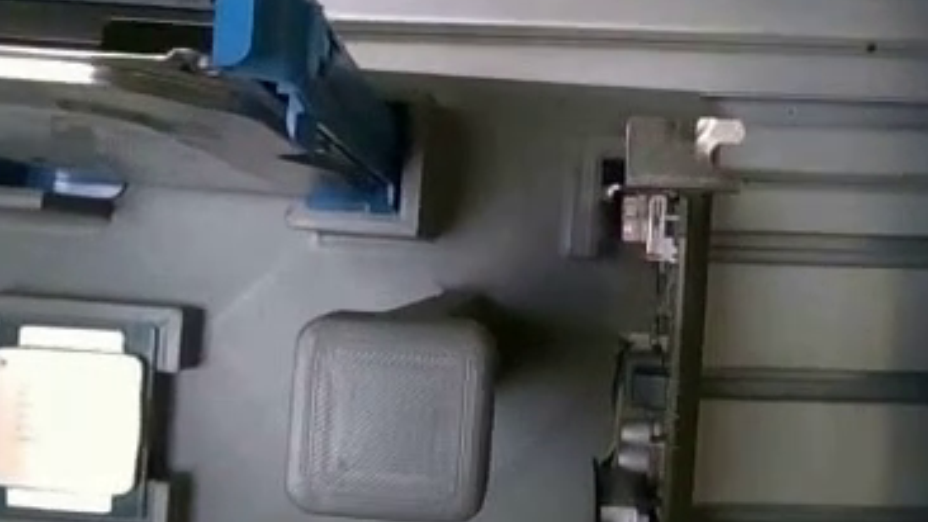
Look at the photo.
1. Would pulling the square silver chip at pixel (67, 414) toward the gpu mean dragging it to the left in the image? Return JSON.
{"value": "no"}
2. In the camera image, which one lacks the other on its left side: the grey block at pixel (389, 414) or the gpu? Return JSON.
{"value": "the grey block"}
3. Which side of the frame, left or right, is free of the grey holder tray at pixel (234, 254)? Return JSON.
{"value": "right"}
4. Setting something down next to the grey block at pixel (389, 414) but not between the square silver chip at pixel (67, 414) and the grey block at pixel (389, 414), which side of the grey block at pixel (389, 414) should it go, left or right? Return JSON.
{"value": "right"}
5. Which side of the image centre has room free of the grey holder tray at pixel (234, 254), left or right? Return JSON.
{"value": "right"}
